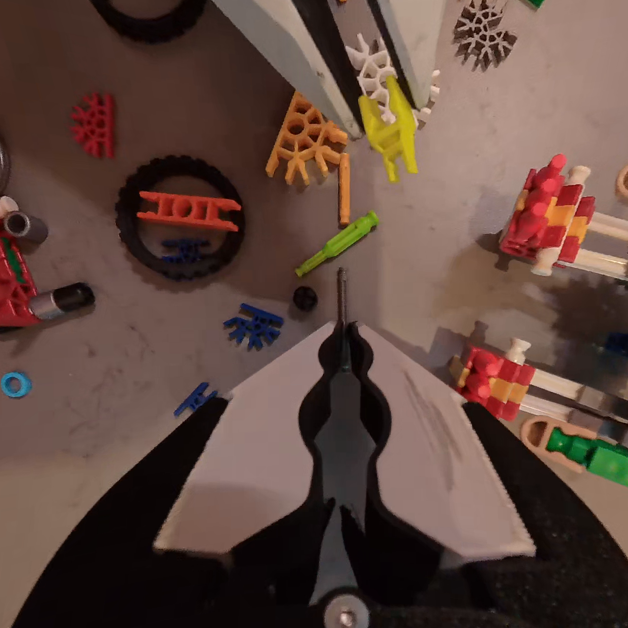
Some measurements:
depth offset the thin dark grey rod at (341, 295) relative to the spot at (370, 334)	3.2 cm
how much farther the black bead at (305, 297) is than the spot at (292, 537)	8.4 cm
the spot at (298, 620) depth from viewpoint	4.6 cm
